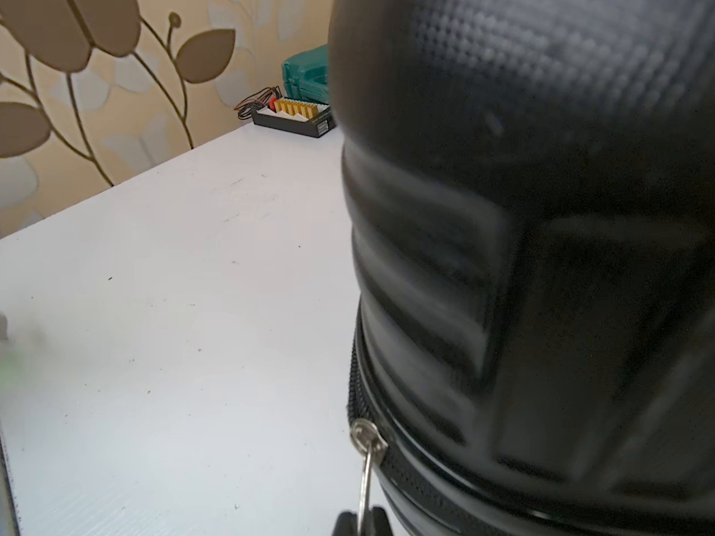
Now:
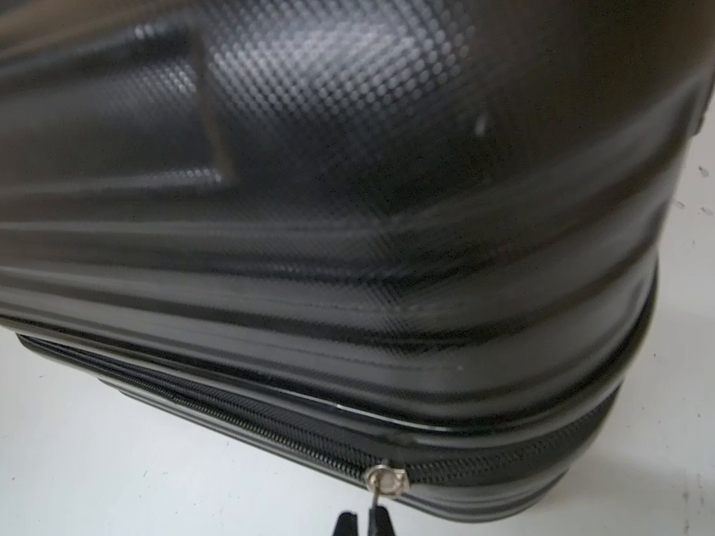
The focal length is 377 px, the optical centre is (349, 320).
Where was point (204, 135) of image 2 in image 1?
moved
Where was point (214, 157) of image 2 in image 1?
moved
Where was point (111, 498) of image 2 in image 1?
[309, 416]
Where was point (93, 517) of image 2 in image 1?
[286, 427]
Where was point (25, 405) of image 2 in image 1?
[215, 283]
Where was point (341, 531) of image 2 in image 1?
on the gripper
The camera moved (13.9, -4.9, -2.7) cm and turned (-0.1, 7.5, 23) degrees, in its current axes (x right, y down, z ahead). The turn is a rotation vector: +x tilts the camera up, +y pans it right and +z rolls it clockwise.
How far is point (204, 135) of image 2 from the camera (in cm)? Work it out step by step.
In image 1: it moved, so can't triangulate
Depth by eye ≈ 5.9 cm
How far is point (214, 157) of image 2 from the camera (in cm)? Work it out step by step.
In image 1: it moved, so can't triangulate
Depth by eye ≈ 6.0 cm
